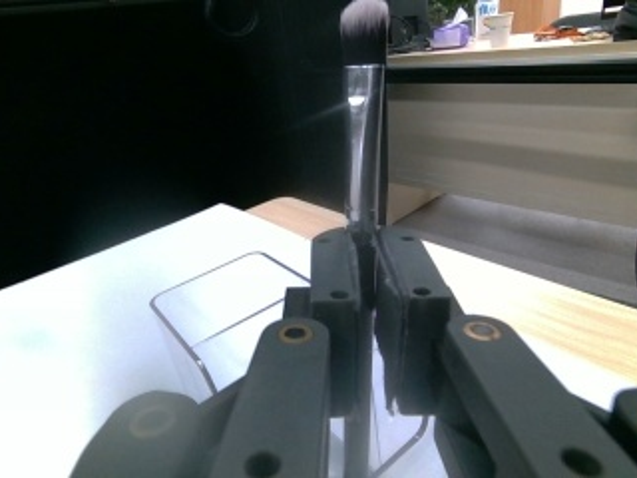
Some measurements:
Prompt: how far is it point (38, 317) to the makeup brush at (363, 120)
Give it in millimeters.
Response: 407 millimeters.

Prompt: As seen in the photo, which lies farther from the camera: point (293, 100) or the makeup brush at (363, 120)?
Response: Point (293, 100).

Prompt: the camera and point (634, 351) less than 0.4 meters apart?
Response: Yes.

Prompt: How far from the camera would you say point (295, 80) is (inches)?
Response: 53.8 inches.

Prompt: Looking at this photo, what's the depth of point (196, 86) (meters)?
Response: 1.282 meters.

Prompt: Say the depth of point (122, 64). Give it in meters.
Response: 1.134 meters.

